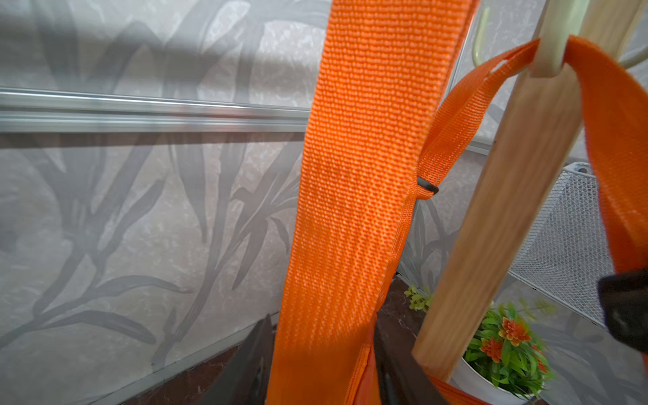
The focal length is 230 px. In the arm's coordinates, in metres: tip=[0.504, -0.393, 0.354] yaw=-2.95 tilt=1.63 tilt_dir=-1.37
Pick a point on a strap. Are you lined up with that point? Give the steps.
Strap: pixel (350, 175)
Spot straight below the gripper: (322, 330)
Gap right in the picture ≈ 0.003 m
Gap up in the picture ≈ 0.008 m
Picture right, in the arm's axes = (cos(yaw), sin(yaw)) = (cos(-2.95), sin(-2.95)) = (-0.982, -0.190)
Picture up, in the arm's axes = (-sin(yaw), cos(yaw)) = (0.190, -0.982)
Move = gap right · picture right + gap up · picture up = 0.003 · (-0.982, -0.190) + 0.008 · (0.190, -0.982) = (-0.001, -0.008) m
New position = tip + move = (0.504, -0.393) + (-0.001, -0.008) = (0.503, -0.401) m
Length of the move = √((-0.001)² + (-0.008)²) = 0.008 m
Lined up (within 0.02 m)? 0.008 < 0.02, so yes
